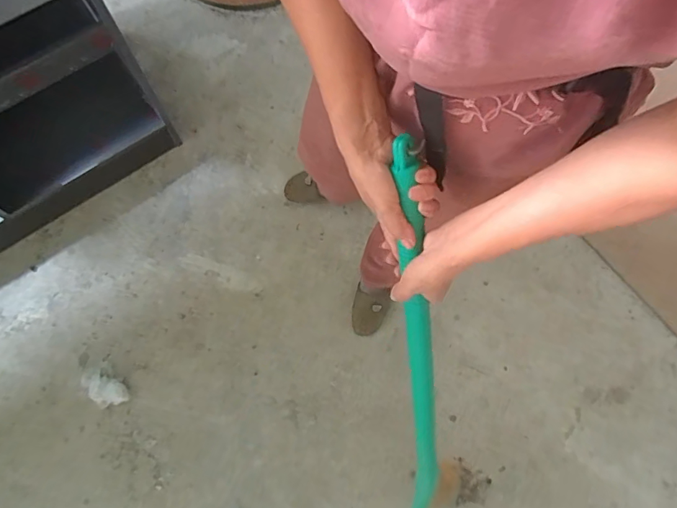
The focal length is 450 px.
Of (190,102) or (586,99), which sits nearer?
(586,99)

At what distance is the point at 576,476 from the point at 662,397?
12.18 inches

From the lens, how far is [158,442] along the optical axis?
1081 millimetres

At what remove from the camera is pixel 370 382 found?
1.132m

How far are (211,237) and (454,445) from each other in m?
0.824

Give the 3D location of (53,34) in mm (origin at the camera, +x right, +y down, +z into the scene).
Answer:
(-926, -712, 1453)

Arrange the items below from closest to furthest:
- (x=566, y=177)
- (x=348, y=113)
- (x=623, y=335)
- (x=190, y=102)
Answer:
(x=566, y=177) < (x=348, y=113) < (x=623, y=335) < (x=190, y=102)

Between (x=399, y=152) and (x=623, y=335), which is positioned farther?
(x=623, y=335)

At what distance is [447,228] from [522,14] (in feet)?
0.853

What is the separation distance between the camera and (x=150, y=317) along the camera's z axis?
1175mm

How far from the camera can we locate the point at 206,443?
3.556ft

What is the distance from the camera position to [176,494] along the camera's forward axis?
3.431 ft

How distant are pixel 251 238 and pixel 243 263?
0.076 metres

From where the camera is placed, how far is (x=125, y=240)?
49.05 inches

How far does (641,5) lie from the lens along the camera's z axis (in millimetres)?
175

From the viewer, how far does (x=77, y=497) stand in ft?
3.478

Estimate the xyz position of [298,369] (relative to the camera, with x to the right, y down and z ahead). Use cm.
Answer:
(-10.3, 29.0, 113.9)

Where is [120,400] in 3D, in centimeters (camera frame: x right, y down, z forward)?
(-53.0, 35.5, 108.9)

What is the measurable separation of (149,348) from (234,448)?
1.084 feet

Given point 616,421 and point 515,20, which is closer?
point 515,20

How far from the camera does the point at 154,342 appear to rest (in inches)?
45.56

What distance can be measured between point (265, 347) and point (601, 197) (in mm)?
951

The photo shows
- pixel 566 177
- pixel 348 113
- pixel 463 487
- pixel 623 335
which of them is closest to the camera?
pixel 566 177
